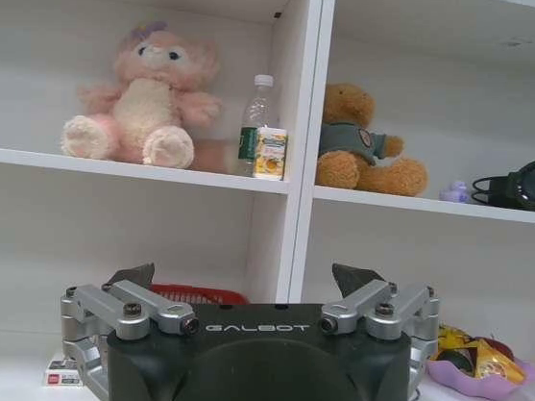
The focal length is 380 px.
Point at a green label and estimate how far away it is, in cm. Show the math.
Position in the image: (248, 133)
Edge pixels: (246, 158), (249, 127)
Size in the image = sqrt((249 - 246)^2 + (158 - 127)^2) = 31 px
Physical size ≈ 5.3 cm
Distance = focal length * physical size / size in the image = 380 * 5.3 / 31 = 65.0 cm
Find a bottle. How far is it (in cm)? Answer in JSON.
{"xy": [256, 114], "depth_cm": 63.7}
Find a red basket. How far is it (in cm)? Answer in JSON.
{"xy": [188, 294], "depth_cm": 75.6}
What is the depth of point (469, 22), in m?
0.667
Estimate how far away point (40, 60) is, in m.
0.725
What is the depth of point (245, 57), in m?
0.773
